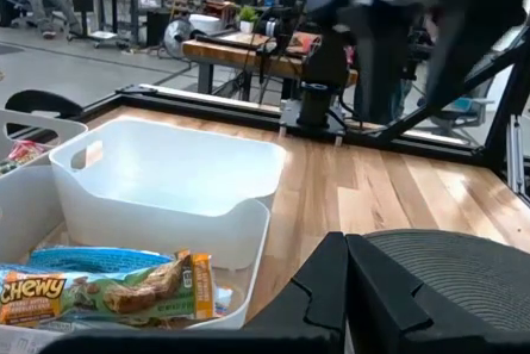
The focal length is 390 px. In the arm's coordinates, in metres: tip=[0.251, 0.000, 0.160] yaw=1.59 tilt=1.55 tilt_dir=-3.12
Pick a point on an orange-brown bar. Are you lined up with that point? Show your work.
Orange-brown bar: at (98, 291)
Where the gripper would land if lowered straight down: below the image
Error right in the image: about -0.127 m
Error up in the image: about 0.097 m
Image right, in the arm's axes = (cos(yaw), sin(yaw)) = (cos(1.59), sin(1.59)) = (-0.019, 1.000)
Image up, in the arm's axes = (-sin(yaw), cos(yaw)) = (-1.000, -0.019)
Move = error right * image right + error up * image up = -0.127 * (-0.019, 1.000) + 0.097 * (-1.000, -0.019) = (-0.095, -0.129) m
New position = tip + move = (0.251, 0.000) + (-0.095, -0.129) = (0.156, -0.129) m
Length of the move = sqrt((-0.095)^2 + (-0.129)^2) = 0.160 m
Lined up (within 0.02 m)? 0.160 >= 0.02, so no
